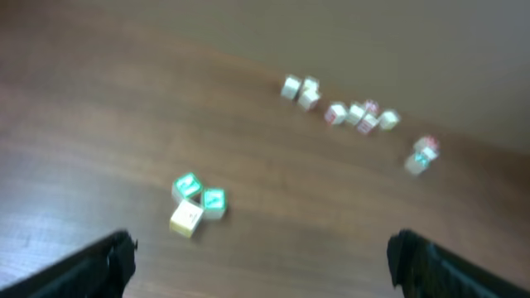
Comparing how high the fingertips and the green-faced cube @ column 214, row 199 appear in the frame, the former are lower.
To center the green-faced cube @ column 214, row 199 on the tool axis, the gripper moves 6.8 cm left and 14.3 cm down.
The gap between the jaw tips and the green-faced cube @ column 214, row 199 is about 27.1 cm.
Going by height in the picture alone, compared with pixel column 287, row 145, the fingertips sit lower.
